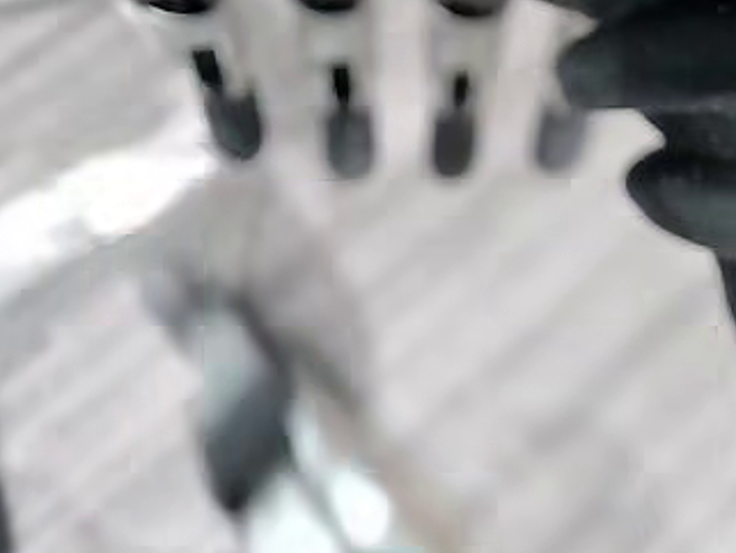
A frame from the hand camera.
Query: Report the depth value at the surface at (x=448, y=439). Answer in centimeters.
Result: 61.8cm
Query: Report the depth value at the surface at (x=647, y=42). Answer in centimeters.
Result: 6.4cm
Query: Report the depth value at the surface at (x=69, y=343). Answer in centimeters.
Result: 57.9cm
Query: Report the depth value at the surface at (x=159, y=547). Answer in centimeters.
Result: 58.1cm
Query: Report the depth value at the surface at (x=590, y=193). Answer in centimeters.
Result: 64.5cm
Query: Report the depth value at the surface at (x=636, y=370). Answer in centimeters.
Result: 64.4cm
